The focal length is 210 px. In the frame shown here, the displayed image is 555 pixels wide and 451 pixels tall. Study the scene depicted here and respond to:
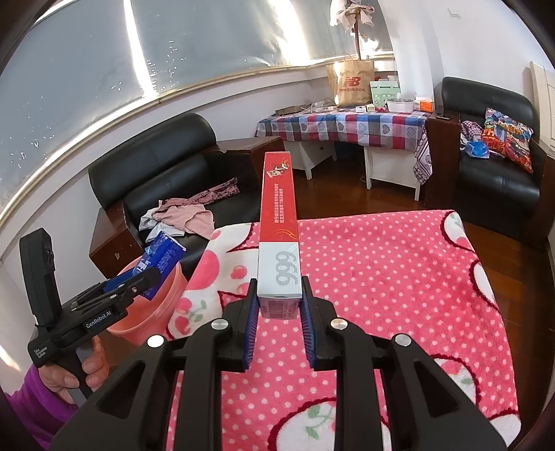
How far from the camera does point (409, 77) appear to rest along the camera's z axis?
1.057 meters

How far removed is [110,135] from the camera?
0.872 metres

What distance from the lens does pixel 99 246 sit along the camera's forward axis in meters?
0.507

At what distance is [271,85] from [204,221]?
4.795 feet

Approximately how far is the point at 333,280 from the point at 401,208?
1074 millimetres

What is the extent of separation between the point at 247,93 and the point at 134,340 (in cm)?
176.1

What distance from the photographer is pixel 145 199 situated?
0.964 meters

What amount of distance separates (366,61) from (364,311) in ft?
5.567

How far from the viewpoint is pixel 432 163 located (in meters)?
0.849

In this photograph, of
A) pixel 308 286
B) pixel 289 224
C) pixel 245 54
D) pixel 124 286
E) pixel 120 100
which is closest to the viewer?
pixel 308 286

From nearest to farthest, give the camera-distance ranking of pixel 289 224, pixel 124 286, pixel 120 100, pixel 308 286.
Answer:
pixel 308 286, pixel 289 224, pixel 124 286, pixel 120 100

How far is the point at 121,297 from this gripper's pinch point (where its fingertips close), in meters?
0.135

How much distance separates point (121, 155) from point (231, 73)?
3.338 ft

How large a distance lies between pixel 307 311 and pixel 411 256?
28.4 centimetres

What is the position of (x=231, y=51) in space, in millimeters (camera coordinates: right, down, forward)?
(-371, -1384, 1213)

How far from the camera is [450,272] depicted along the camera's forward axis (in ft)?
0.784

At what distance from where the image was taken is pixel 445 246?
27.7 cm

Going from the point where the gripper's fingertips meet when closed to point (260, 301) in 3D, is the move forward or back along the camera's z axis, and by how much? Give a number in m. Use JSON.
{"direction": "back", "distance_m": 0.025}

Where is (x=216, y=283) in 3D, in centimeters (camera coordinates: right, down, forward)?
(-10.9, 9.7, 35.7)

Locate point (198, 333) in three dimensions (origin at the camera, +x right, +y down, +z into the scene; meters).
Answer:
(-0.031, 0.040, 0.070)

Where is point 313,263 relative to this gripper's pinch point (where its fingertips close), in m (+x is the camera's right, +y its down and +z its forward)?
(0.055, 0.020, 0.215)

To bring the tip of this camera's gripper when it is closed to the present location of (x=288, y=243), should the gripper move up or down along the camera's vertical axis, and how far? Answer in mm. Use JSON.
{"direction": "up", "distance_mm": 28}

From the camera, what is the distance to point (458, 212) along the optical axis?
0.877 m

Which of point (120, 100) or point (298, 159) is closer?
point (120, 100)

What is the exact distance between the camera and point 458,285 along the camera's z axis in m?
0.219

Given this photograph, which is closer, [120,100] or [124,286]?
[124,286]

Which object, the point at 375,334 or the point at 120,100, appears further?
the point at 120,100
